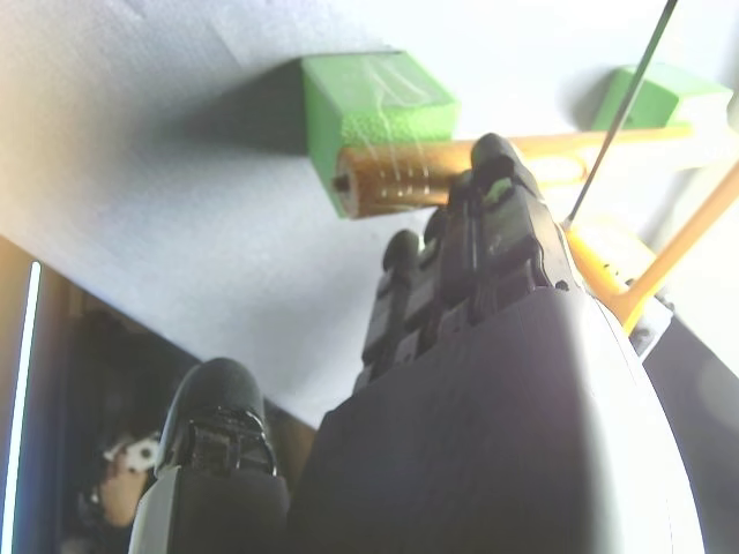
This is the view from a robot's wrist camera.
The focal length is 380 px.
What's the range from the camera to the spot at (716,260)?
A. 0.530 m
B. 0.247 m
A. 0.530 m
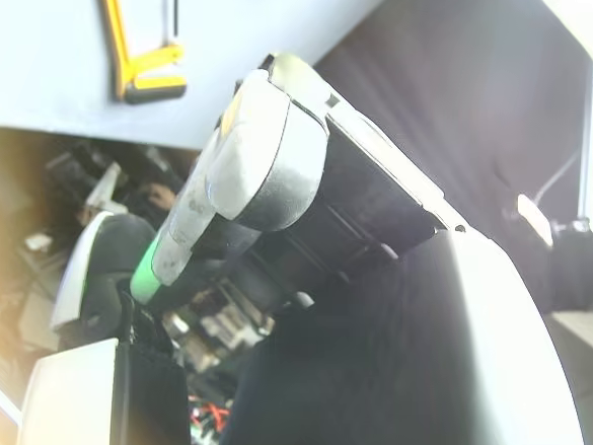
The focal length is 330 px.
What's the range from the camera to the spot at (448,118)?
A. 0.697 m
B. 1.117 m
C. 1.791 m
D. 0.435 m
A. 0.697 m
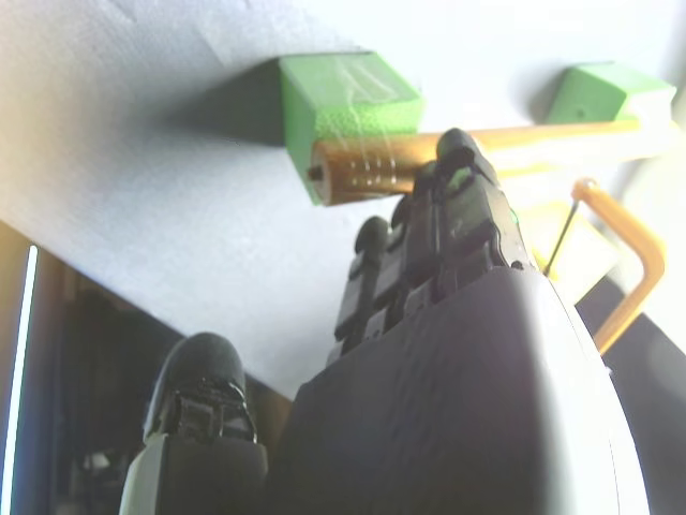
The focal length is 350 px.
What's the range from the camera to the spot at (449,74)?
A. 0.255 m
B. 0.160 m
A. 0.255 m
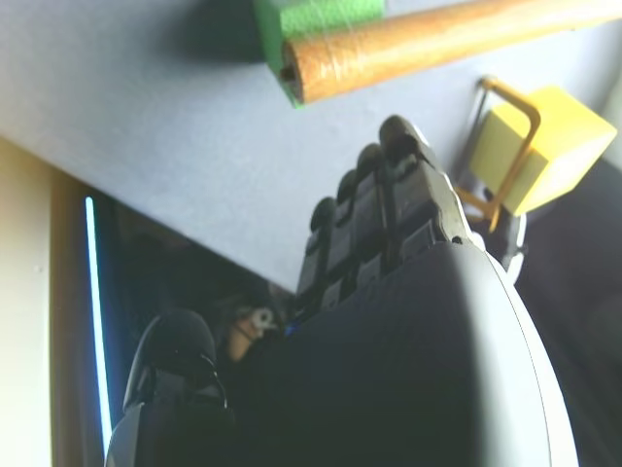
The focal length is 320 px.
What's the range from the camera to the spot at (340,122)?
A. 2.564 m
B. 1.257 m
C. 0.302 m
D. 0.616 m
C. 0.302 m
